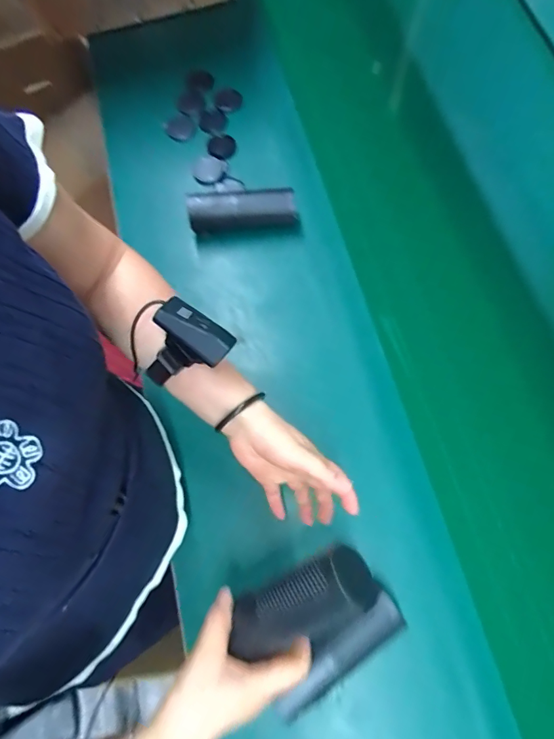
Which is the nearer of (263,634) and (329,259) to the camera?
(263,634)

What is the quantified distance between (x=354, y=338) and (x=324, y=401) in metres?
0.10

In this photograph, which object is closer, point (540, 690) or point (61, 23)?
point (540, 690)

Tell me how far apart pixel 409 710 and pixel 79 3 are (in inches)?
47.57

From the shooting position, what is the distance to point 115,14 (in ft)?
2.54

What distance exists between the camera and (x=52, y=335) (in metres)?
0.24

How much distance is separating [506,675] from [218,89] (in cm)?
102.0

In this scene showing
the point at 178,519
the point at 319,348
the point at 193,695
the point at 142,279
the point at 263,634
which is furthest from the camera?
the point at 319,348

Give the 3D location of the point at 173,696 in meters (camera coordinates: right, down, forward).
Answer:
(-0.080, 0.252, 0.327)

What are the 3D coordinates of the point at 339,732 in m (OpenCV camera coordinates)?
(0.071, 0.409, 0.478)

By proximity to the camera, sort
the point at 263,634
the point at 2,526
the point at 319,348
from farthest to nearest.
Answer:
the point at 319,348 → the point at 263,634 → the point at 2,526

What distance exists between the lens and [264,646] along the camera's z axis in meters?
0.36

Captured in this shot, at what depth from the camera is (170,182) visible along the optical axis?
2.450ft

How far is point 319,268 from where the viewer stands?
647mm

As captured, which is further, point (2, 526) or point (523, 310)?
point (523, 310)

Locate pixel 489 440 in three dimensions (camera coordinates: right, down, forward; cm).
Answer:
(30.1, 10.0, 60.0)

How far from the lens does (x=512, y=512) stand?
1.877ft

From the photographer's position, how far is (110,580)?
0.45 metres

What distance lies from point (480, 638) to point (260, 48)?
1033 mm

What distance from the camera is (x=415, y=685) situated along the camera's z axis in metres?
0.49

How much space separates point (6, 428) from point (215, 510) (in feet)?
1.27

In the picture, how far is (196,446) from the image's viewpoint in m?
0.57

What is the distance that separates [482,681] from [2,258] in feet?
2.07
